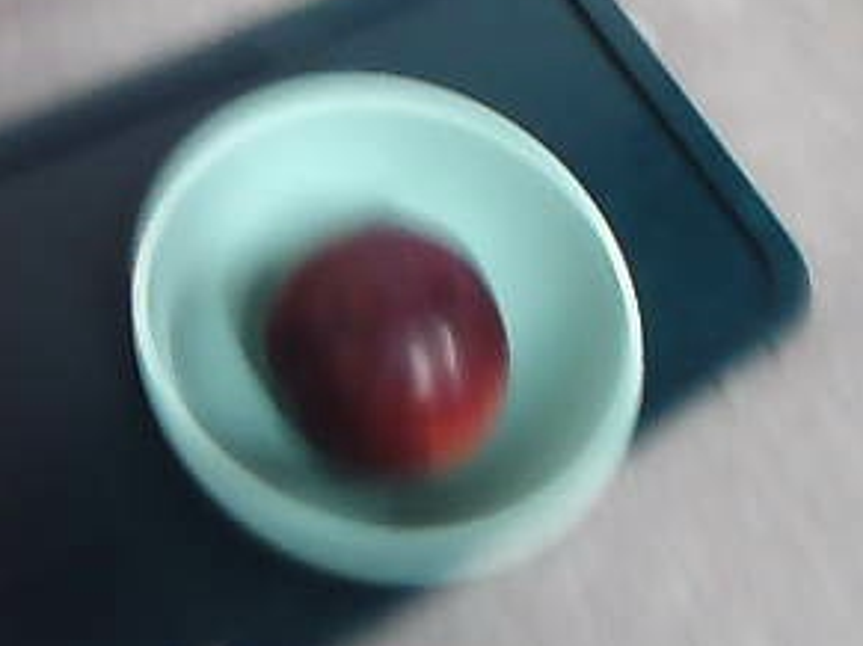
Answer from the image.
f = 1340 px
Pretend the robot grabs the plum at (387, 354) and brings it to the bowl at (547, 211). Does the gripper carry it left or right in the frame?
Answer:
right
Can you tell me if the plum at (387, 354) is narrow enough for a gripper that opens to 5 inches? Return a boolean.
Answer:
True
To head to the plum at (387, 354), should the bowl at (547, 211) move down or up in the image?
Answer:
down
